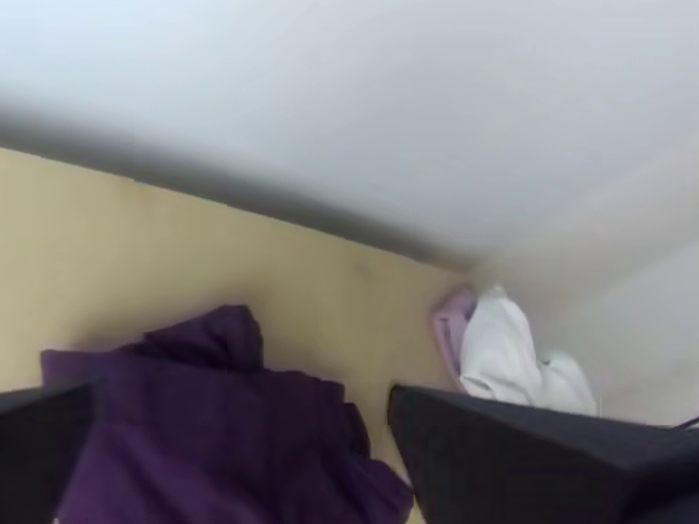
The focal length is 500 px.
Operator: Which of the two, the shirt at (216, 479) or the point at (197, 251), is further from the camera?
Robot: point at (197, 251)
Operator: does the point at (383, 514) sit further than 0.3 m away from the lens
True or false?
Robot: true
